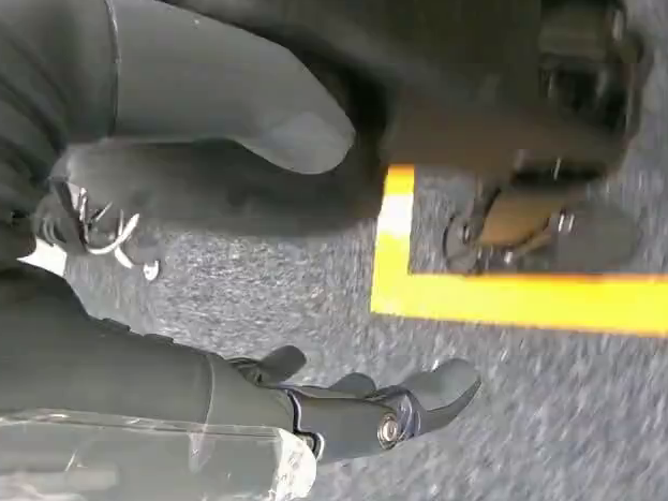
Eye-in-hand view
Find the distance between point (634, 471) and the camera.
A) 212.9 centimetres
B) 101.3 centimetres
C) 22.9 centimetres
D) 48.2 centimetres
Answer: D
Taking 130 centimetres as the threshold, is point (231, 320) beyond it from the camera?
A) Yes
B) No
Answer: B
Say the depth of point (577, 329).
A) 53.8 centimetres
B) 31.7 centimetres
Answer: A
